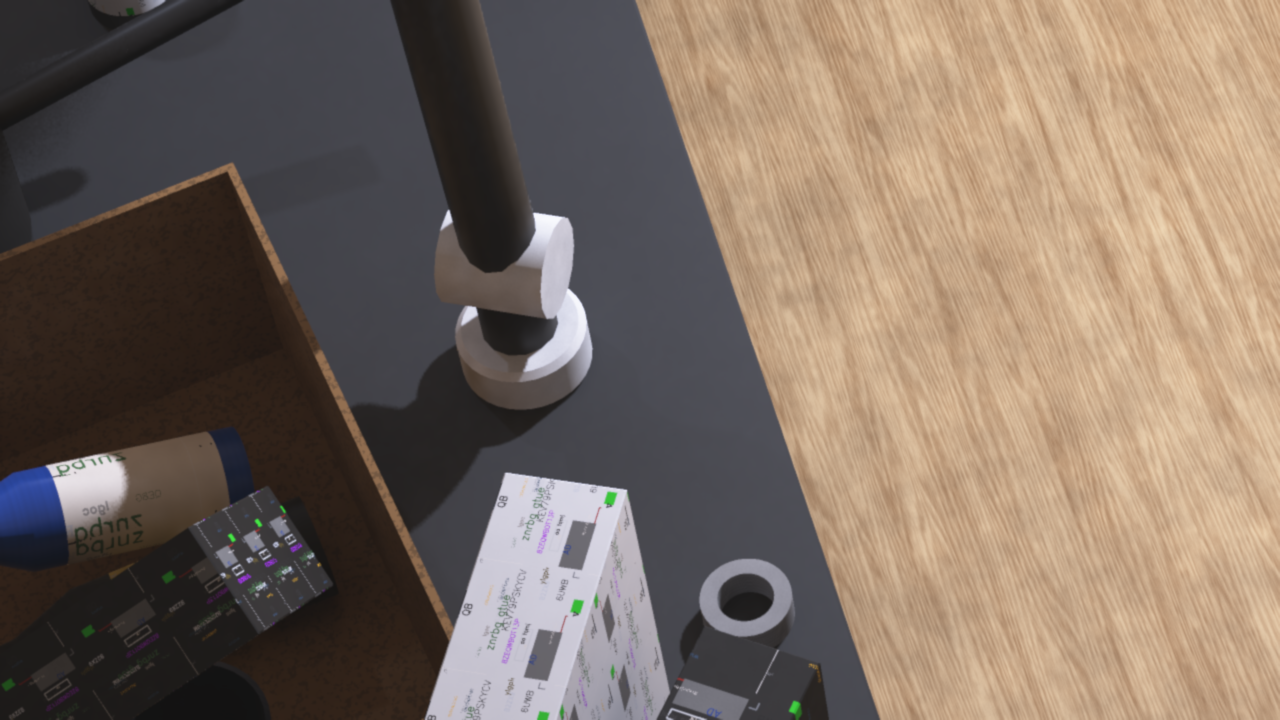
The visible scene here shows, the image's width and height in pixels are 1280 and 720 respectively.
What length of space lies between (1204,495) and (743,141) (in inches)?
19.99

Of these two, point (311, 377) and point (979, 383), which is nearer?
point (311, 377)

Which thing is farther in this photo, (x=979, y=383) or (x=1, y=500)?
(x=979, y=383)

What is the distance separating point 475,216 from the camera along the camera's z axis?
2273mm

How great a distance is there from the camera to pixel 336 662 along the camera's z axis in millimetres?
2305

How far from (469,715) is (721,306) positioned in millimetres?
551

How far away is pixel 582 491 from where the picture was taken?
200.0 centimetres

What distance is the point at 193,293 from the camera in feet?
7.79

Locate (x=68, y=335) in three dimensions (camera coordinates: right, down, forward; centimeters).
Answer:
(-32.9, -1.4, 236.0)

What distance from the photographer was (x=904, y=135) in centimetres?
329.7

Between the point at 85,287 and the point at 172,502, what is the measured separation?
0.14 metres

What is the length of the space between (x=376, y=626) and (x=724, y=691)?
0.36 m

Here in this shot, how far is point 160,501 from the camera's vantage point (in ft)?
7.53

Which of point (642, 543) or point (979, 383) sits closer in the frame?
point (642, 543)

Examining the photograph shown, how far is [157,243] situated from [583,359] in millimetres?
258

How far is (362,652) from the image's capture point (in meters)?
2.31

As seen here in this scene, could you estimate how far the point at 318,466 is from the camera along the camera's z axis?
238.8 cm

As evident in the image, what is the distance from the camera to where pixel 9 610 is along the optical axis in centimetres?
235.3

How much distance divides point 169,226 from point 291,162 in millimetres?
220

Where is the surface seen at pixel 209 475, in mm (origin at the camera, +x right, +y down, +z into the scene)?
(-242, 65, 2303)

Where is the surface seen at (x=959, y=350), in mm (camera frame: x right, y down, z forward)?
(247, -7, 3162)
